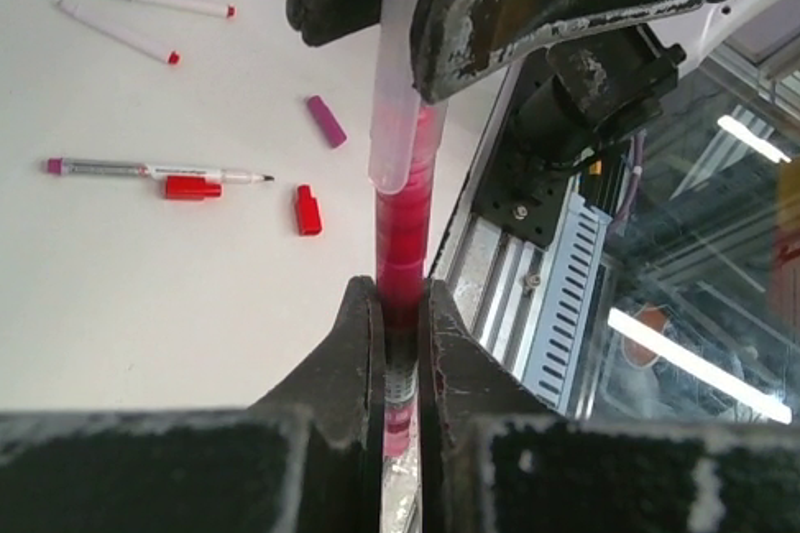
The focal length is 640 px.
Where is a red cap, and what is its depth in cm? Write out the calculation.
Position in the image: (179, 188)
Edge pixels: (165, 187), (220, 187)
Size in pixels = 220 - 165 = 55 px
Real size ≈ 3.4 cm
Depth = focal length * real size / size in pixels = 640 * 3.4 / 55 = 39.6 cm
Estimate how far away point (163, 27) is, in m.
0.452
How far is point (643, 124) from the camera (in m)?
0.447
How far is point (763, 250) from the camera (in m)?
0.620
